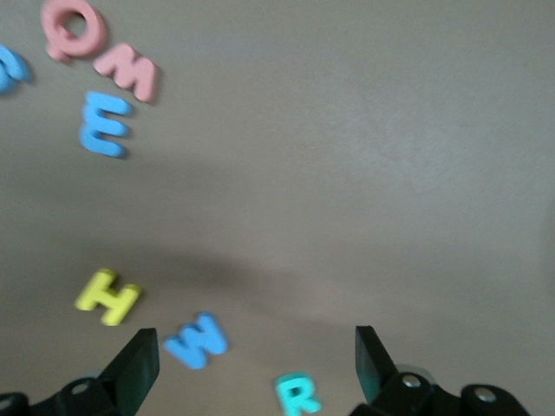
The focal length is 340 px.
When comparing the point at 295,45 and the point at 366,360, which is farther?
the point at 295,45

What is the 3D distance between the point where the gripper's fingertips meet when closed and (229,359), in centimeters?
10.8

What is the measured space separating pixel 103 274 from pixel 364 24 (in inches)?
9.53

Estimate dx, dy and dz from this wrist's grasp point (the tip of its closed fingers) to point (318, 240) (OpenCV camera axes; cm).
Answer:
(3.9, -3.7, 7.8)

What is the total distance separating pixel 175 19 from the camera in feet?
0.69

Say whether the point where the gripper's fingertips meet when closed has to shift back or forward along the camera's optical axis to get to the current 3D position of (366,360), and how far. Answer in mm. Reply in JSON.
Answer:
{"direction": "back", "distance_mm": 35}

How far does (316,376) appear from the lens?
0.26 meters

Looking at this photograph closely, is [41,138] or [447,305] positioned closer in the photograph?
[41,138]

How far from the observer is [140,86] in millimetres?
210

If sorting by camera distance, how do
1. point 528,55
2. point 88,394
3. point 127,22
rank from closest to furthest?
point 88,394
point 127,22
point 528,55

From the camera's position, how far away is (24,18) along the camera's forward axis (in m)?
0.20

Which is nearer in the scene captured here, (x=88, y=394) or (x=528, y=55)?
(x=88, y=394)

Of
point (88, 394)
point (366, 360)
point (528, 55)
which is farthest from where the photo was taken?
point (528, 55)

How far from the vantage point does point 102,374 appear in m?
0.11

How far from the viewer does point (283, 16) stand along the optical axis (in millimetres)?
216

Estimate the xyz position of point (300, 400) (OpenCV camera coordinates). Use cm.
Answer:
(1.6, 14.8, 25.7)

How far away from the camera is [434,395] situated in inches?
3.89

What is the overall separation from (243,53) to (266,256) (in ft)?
0.45

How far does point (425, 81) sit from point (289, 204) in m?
0.13

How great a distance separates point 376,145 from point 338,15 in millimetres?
89

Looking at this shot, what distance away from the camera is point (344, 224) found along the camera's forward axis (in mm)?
241

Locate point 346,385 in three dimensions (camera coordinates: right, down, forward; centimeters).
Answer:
(5.3, 13.9, 26.4)

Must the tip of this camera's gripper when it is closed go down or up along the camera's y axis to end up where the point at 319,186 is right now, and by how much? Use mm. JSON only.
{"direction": "up", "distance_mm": 76}

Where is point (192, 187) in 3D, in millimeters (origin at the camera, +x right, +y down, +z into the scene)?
(-59, -15, 229)

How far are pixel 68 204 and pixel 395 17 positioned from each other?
252mm

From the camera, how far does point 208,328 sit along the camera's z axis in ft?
0.79

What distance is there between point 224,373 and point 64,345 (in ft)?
0.39
